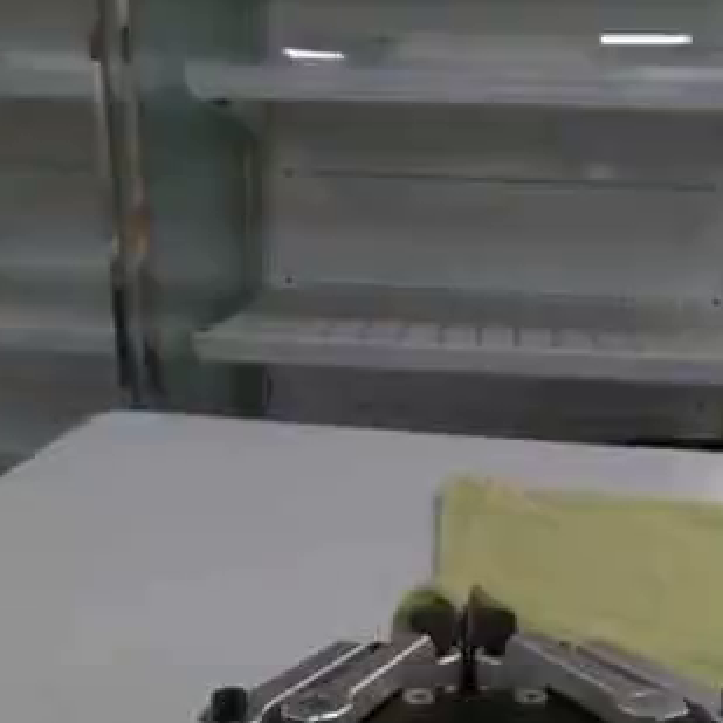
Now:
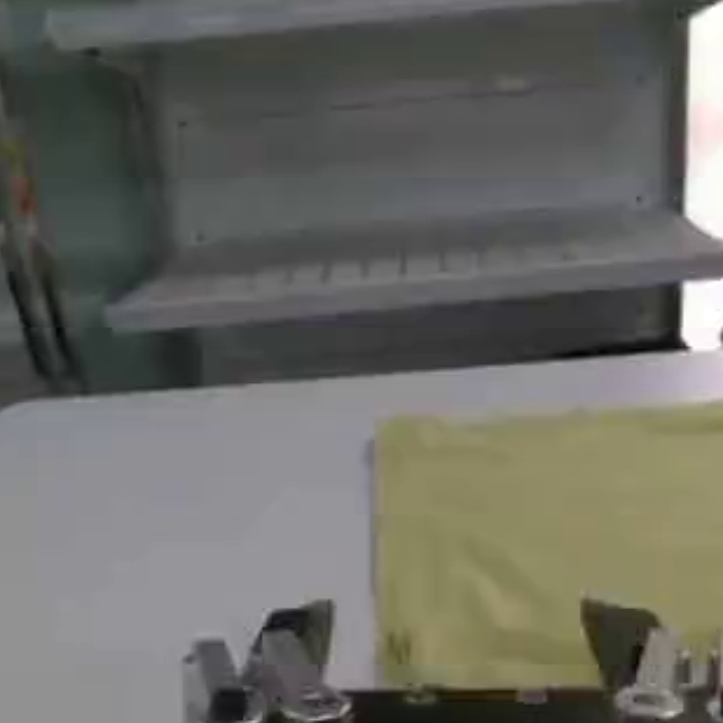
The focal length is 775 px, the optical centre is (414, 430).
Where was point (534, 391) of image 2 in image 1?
[598, 472]
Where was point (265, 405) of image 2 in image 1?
[340, 447]
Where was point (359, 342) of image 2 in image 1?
[424, 400]
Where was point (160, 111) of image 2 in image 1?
[272, 159]
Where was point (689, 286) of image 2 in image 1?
out of view
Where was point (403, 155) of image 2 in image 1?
[493, 229]
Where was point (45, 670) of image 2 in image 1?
[121, 657]
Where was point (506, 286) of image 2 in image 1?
[576, 367]
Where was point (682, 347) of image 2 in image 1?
out of view
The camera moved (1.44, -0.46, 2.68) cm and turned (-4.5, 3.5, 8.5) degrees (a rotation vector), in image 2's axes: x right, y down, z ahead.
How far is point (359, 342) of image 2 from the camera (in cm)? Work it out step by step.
Match in image 1: (424, 400)
Lens distortion: small
With the camera's turn undone = (424, 400) rotated by (4.5, -3.5, -8.5) degrees = (368, 341)
Disparity in x = 368 - 359 = 9 px, too small to triangulate
Depth by eye ≈ 142.0 cm
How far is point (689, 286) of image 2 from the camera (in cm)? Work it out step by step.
Match in image 1: out of view, so can't triangulate
Depth by eye ≈ 147.2 cm
